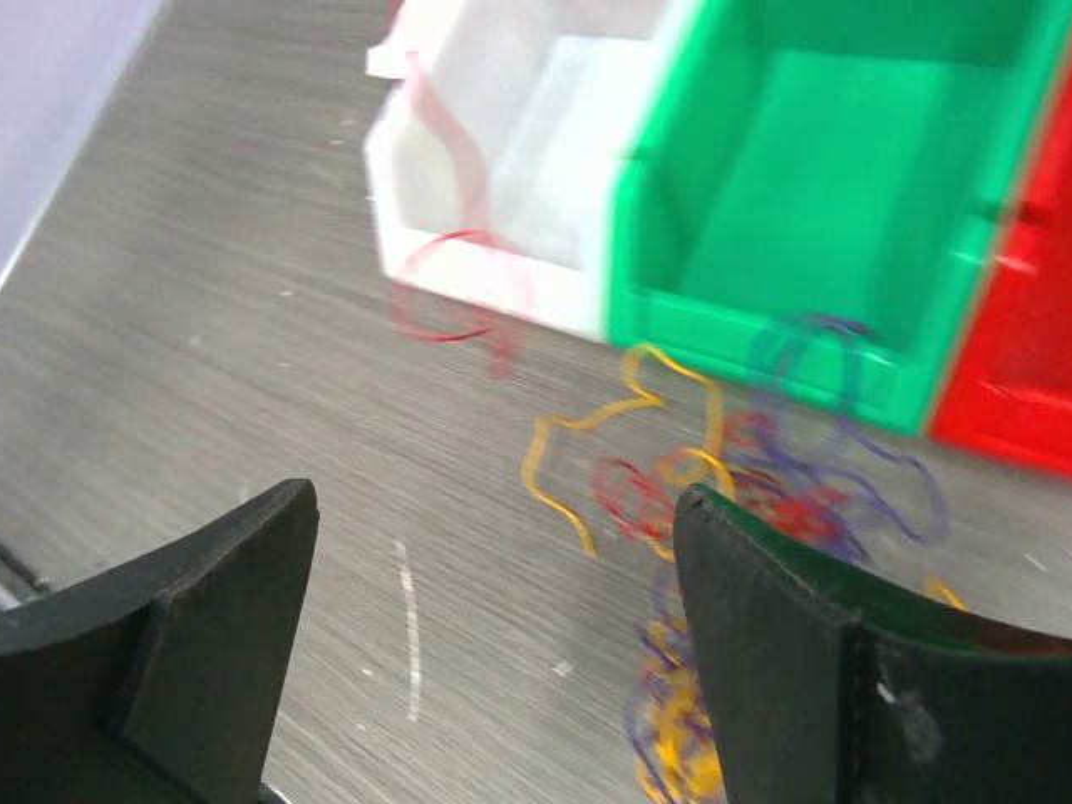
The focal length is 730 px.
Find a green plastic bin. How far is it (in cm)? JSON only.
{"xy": [816, 188], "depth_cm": 31.2}
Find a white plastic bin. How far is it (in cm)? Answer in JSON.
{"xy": [545, 67], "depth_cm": 39.4}
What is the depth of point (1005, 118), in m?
0.218
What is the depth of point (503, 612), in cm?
31.3
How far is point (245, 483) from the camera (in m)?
0.391
